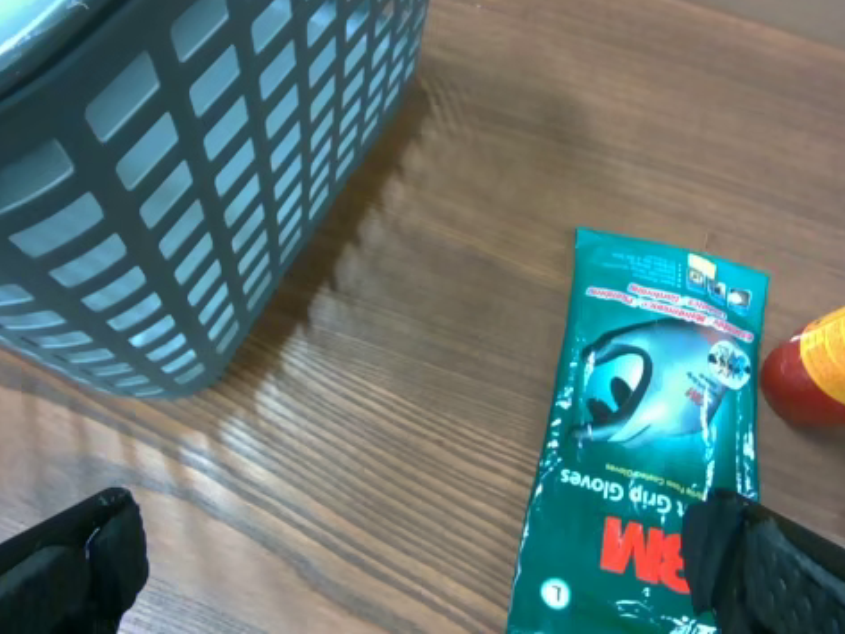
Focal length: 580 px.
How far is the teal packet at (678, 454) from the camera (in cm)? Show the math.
Physical span ~ 12.9 cm
Opposite edges: (546, 430), (755, 469)
Apparent span = sqrt((755 - 546)**2 + (469 - 430)**2) = 213 px
Depth = focal length * physical span / apparent span = 580 * 12.9 / 213 = 35.1 cm
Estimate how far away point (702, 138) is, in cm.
49.6
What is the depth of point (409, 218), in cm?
43.7
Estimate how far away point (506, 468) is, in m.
0.358
